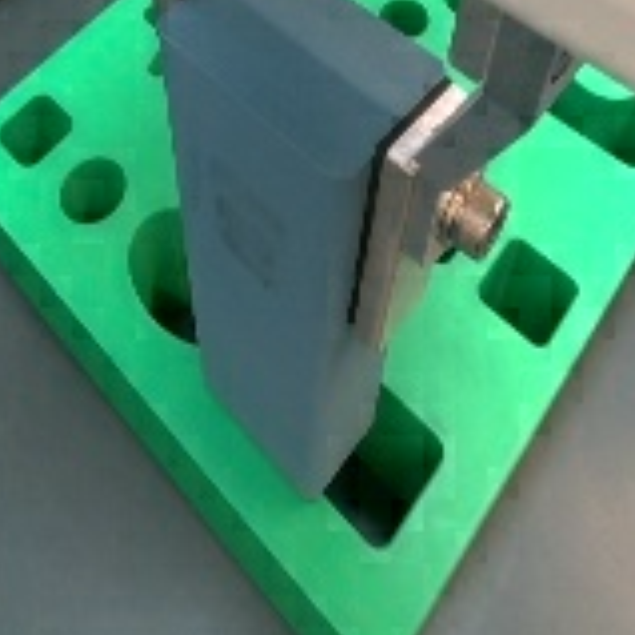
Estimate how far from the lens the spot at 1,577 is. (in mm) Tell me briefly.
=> Measured from the camera, the spot at 1,577 is 224 mm away.
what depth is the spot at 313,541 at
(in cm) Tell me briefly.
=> The range from the camera to the spot at 313,541 is 18.5 cm.
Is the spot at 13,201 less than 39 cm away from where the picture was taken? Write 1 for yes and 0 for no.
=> 1
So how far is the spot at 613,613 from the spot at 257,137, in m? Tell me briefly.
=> The Euclidean distance from the spot at 613,613 to the spot at 257,137 measures 0.191 m.
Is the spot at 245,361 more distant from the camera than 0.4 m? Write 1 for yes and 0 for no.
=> 0
